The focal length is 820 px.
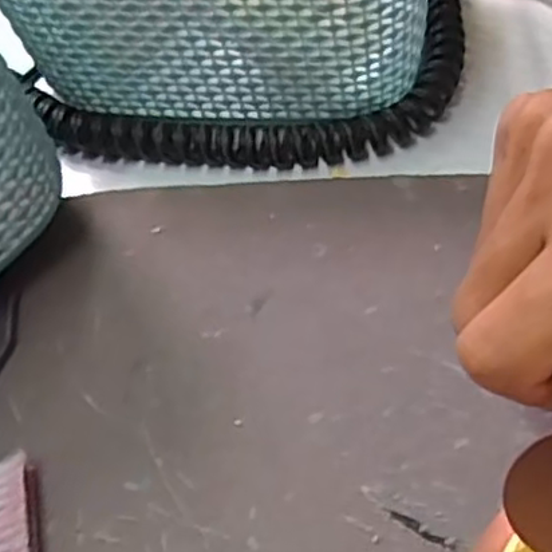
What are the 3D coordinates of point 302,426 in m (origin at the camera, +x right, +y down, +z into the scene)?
(0.009, 0.043, 0.246)

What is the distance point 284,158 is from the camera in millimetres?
305

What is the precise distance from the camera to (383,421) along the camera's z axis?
0.792ft

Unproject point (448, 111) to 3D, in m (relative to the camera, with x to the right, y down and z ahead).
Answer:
(0.069, -0.066, 0.317)

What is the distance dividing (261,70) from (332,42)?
3.0cm

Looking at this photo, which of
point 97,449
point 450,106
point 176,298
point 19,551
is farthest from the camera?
point 450,106

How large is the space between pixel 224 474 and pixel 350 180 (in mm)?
113

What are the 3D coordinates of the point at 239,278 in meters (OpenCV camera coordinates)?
(-0.011, 0.000, 0.282)

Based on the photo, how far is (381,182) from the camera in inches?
11.67

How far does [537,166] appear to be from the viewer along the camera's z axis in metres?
0.18

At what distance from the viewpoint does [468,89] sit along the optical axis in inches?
12.75

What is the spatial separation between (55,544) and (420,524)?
97 mm

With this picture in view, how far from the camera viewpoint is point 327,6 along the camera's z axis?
26.2cm

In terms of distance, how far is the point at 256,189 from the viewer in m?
0.30

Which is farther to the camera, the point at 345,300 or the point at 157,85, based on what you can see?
the point at 157,85

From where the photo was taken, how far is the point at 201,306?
0.912 ft

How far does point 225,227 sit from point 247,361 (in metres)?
0.06

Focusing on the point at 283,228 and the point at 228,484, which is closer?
the point at 228,484

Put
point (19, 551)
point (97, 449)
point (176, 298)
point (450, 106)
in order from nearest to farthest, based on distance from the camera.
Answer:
point (19, 551)
point (97, 449)
point (176, 298)
point (450, 106)

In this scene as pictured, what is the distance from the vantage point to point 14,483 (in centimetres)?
24.2

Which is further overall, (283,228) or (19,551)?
(283,228)

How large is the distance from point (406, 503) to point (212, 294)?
0.10 metres

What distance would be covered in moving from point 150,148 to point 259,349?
0.10 m
